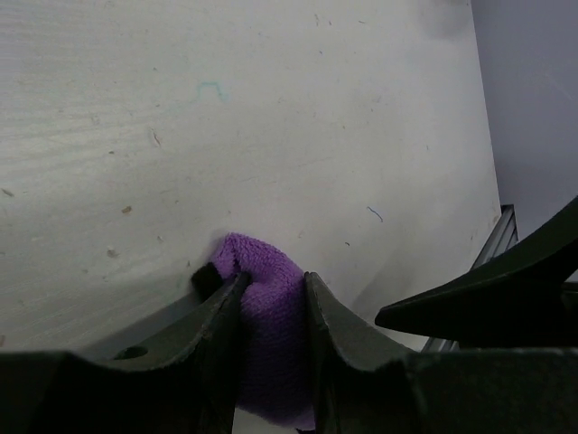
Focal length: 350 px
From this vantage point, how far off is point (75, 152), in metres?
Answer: 0.110
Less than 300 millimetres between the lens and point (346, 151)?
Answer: yep
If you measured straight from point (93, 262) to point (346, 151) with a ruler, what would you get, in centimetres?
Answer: 16.6
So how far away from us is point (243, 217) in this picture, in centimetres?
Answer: 16.1
